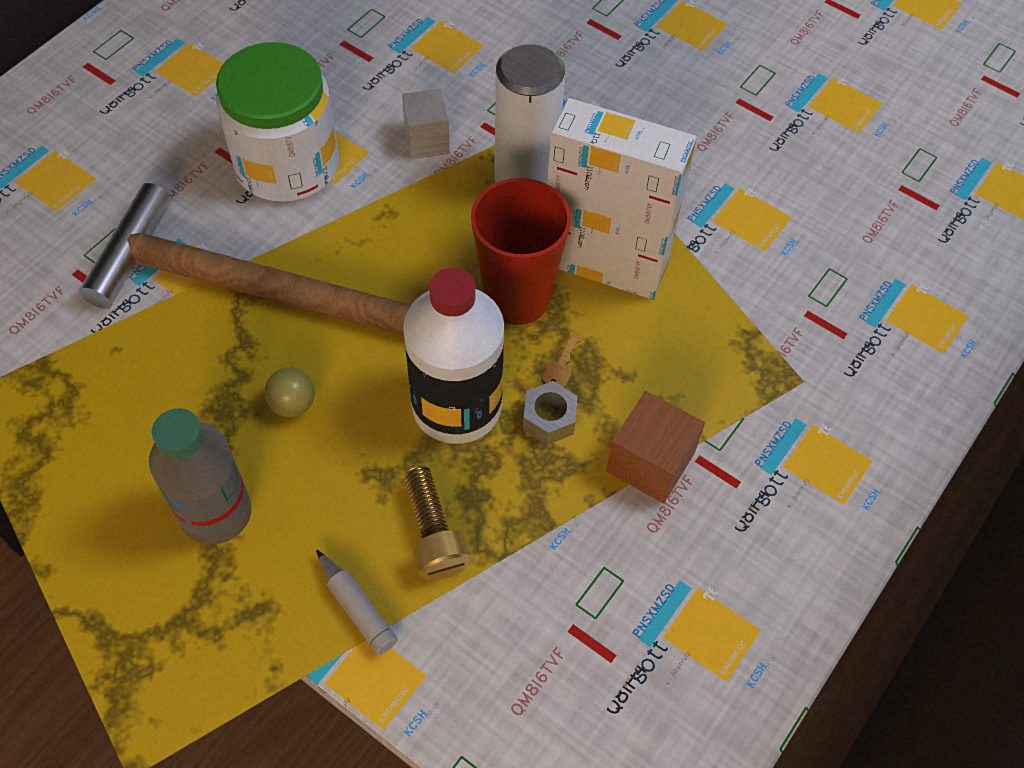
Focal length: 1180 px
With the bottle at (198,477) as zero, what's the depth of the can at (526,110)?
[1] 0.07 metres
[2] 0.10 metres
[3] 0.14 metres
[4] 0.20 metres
3
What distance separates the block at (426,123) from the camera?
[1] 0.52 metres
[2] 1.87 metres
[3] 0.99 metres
3
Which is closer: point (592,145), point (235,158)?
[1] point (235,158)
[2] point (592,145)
2
